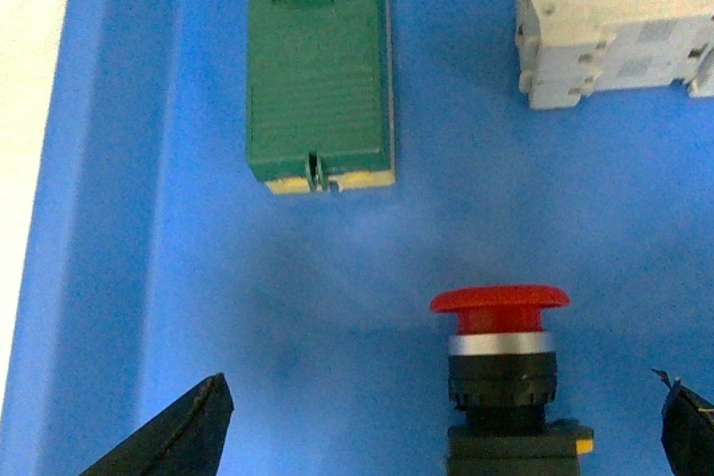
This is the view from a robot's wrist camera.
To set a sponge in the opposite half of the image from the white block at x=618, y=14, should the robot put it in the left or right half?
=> left
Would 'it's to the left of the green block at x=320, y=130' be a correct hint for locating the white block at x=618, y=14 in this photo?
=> no
